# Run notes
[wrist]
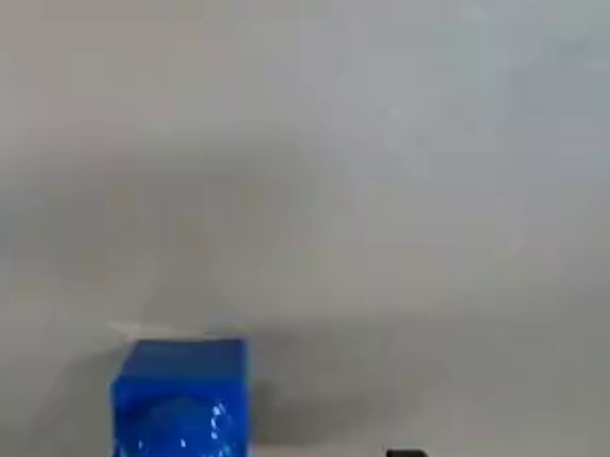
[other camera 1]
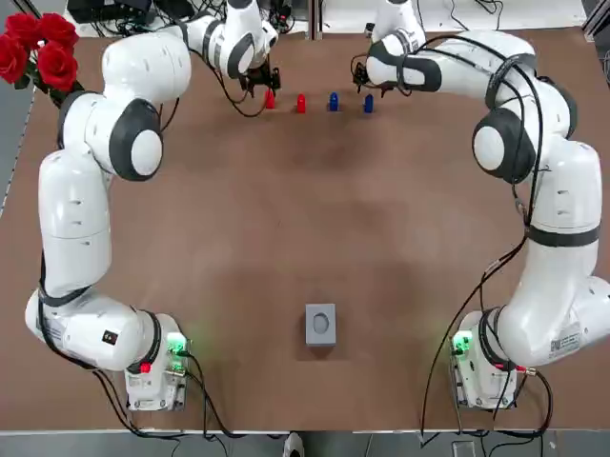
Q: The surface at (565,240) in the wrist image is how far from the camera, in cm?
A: 22.5 cm
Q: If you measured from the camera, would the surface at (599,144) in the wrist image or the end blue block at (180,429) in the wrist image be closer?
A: the end blue block at (180,429) in the wrist image
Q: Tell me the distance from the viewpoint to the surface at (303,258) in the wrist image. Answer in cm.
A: 22.0 cm
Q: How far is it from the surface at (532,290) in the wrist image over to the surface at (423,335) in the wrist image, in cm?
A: 3.2 cm
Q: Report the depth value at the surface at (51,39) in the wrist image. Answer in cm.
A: 20.8 cm
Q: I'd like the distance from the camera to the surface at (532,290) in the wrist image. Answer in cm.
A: 22.6 cm
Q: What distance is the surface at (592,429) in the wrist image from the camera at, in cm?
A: 23.2 cm
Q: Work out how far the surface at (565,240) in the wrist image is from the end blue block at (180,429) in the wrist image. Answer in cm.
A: 11.8 cm
